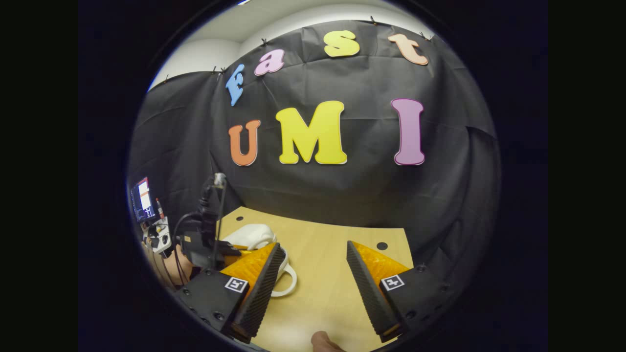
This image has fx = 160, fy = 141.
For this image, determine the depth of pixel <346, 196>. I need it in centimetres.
Around 74.8 centimetres

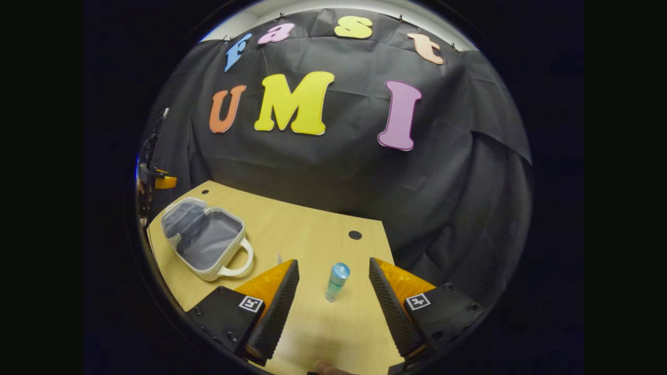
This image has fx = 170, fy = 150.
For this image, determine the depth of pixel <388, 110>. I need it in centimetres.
Around 54.1 centimetres

